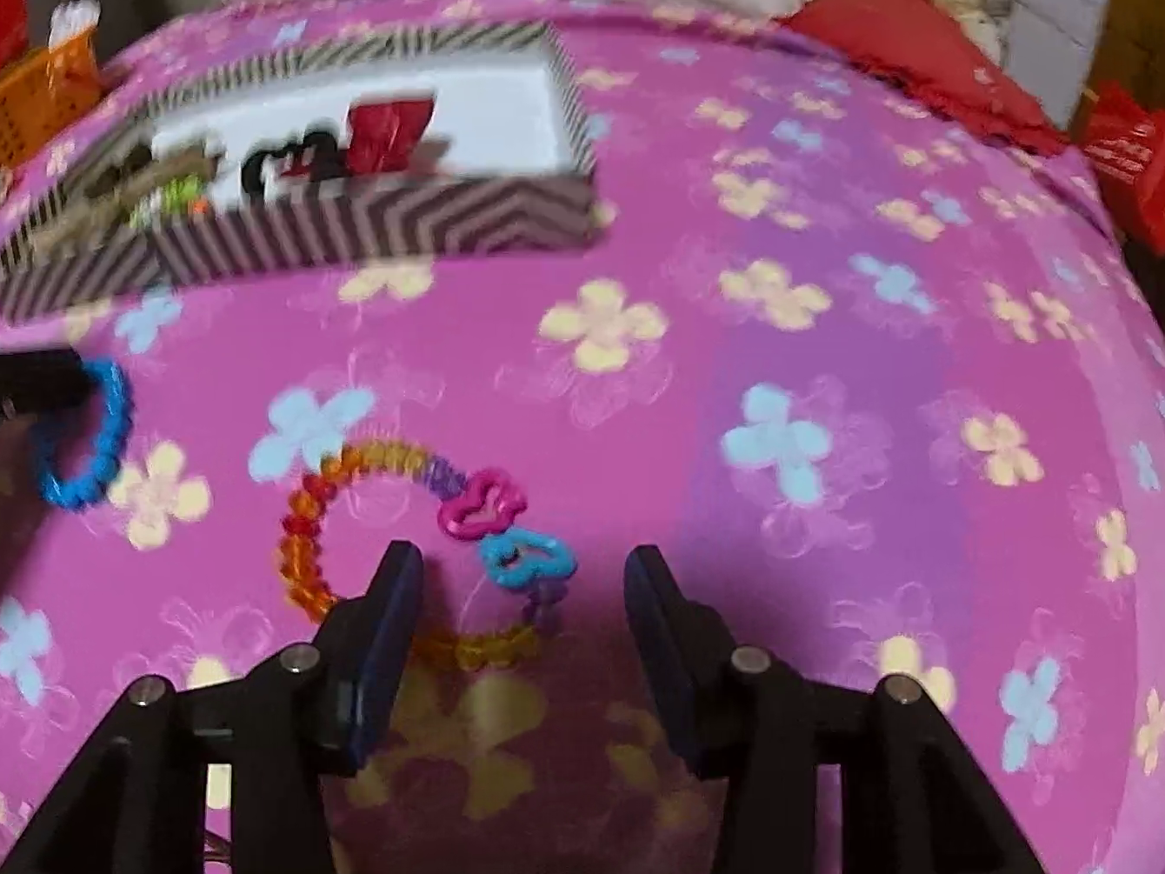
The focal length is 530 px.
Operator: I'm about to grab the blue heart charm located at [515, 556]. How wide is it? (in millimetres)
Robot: 15
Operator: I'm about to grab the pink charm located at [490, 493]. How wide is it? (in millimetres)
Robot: 15
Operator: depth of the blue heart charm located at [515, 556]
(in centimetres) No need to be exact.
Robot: 13
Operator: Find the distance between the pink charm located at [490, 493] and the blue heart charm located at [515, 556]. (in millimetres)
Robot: 19
